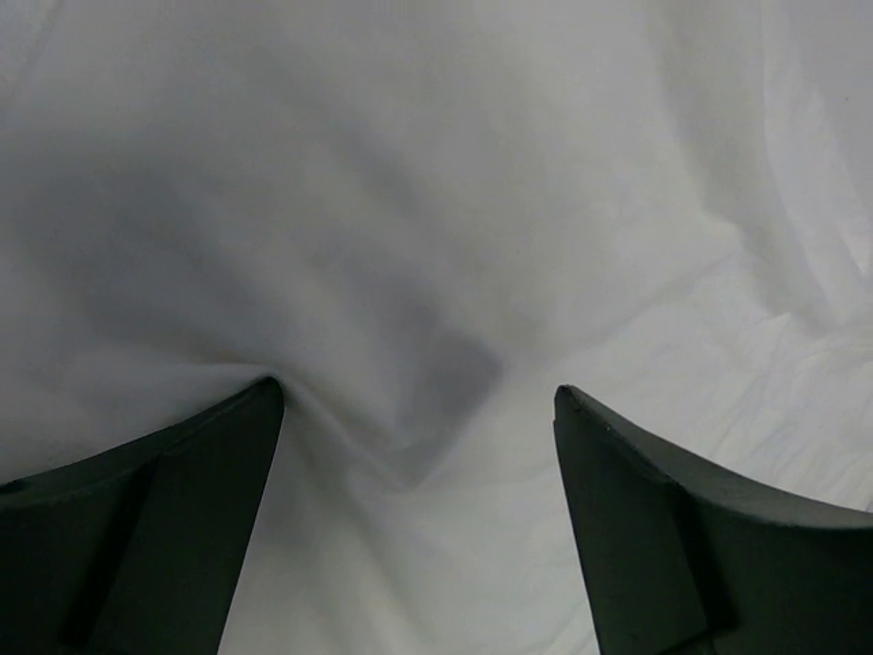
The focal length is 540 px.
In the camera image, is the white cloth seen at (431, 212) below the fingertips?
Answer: No.
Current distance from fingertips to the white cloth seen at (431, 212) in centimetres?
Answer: 5.2 cm away.
